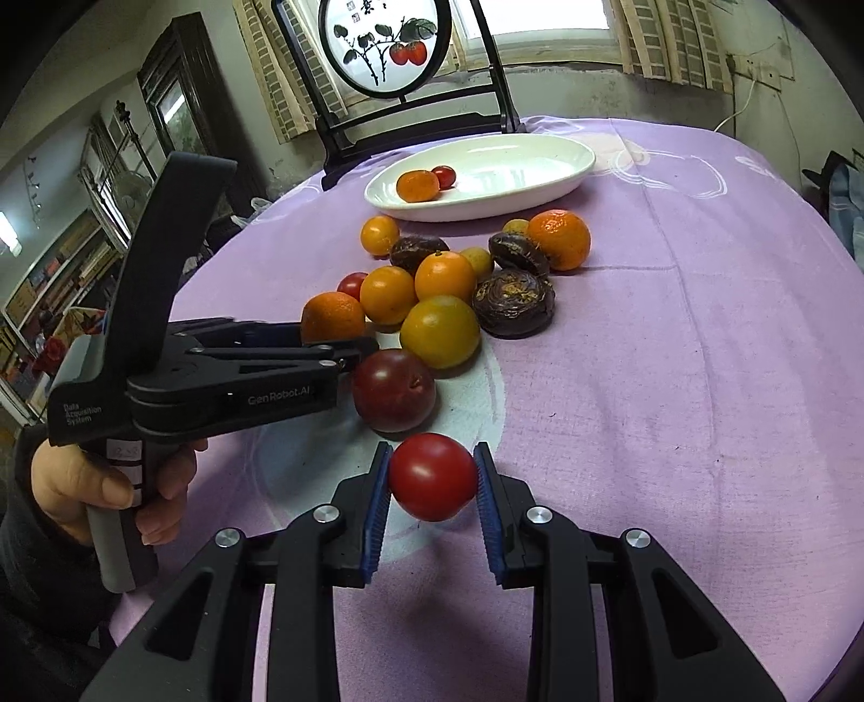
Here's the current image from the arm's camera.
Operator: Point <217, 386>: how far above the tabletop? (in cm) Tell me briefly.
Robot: It's 8.1cm up.
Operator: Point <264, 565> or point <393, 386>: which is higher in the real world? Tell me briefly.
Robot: Point <264, 565> is higher.
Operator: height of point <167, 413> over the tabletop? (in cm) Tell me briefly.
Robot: Its height is 8.9cm.
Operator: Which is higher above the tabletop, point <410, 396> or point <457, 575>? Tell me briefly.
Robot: Point <410, 396> is higher.
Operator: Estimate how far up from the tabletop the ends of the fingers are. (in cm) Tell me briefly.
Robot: The tips are 1.5cm up.
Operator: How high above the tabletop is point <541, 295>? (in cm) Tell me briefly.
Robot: Its height is 1.9cm.
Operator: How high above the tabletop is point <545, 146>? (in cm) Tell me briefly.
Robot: It's 1.8cm up.
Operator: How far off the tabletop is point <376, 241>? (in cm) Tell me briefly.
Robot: Its height is 1.6cm.
